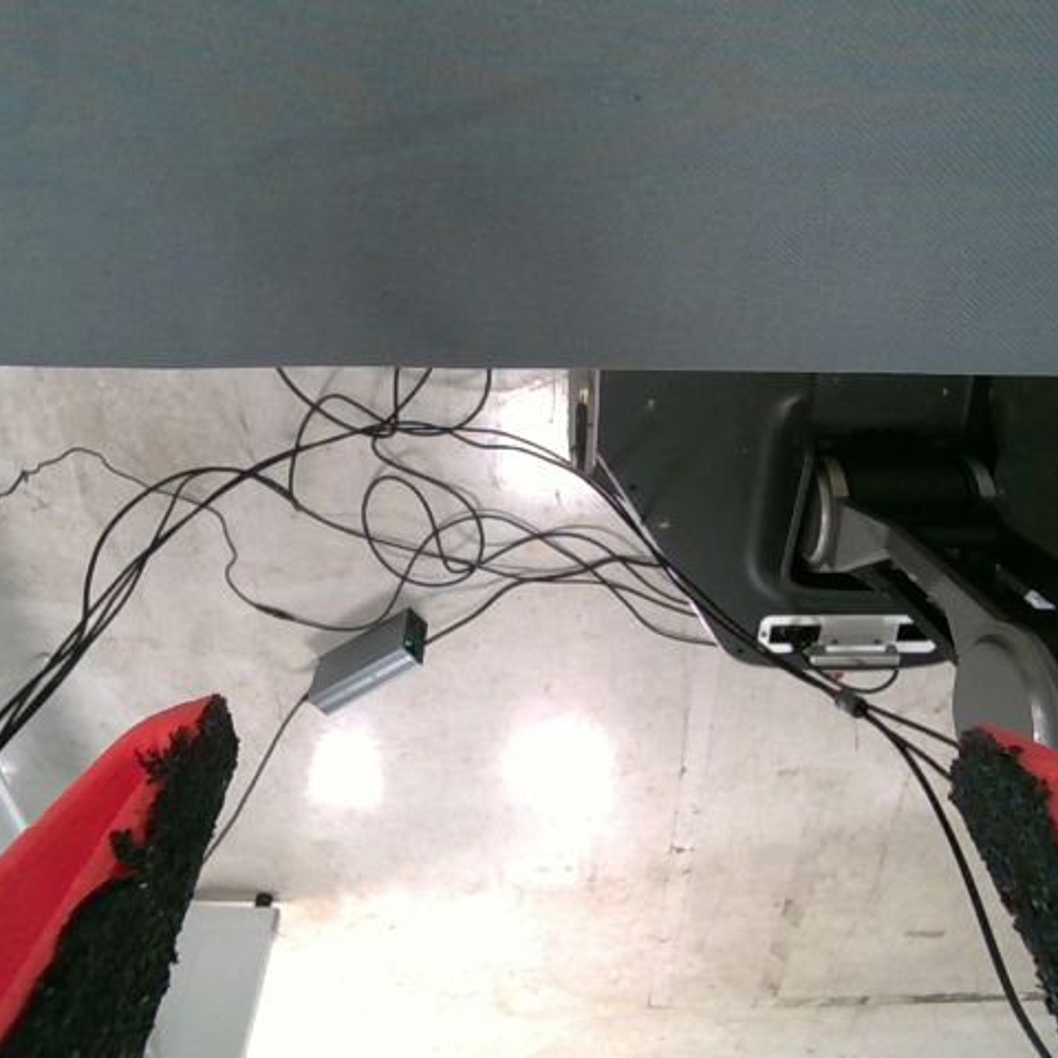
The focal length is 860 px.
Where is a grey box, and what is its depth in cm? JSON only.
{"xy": [366, 657], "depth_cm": 138.5}
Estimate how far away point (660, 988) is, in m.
2.17
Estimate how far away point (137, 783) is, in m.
0.08
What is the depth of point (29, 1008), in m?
0.06
